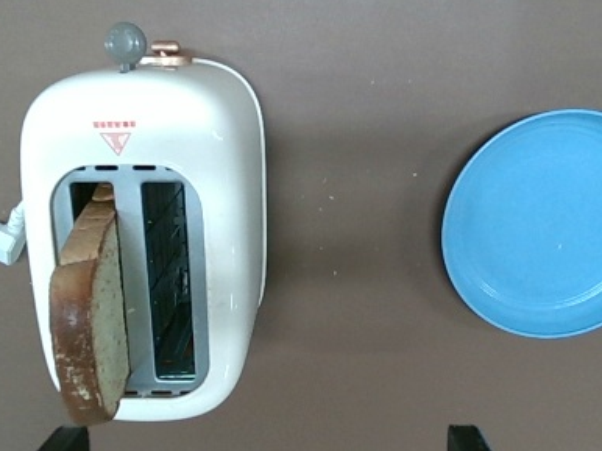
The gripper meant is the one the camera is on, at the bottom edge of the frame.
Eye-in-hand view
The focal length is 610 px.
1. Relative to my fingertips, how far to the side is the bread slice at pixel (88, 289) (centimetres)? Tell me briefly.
10.0 cm left, approximately.
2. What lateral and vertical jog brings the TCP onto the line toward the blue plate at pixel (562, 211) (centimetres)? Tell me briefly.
That's 22.6 cm right and 2.9 cm up.
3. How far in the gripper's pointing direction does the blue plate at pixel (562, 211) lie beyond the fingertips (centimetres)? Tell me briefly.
35.6 cm more.
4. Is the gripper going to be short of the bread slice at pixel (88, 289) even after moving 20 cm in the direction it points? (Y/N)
N
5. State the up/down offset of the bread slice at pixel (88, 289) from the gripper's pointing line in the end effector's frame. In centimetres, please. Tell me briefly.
I'd say 1.0 cm up.
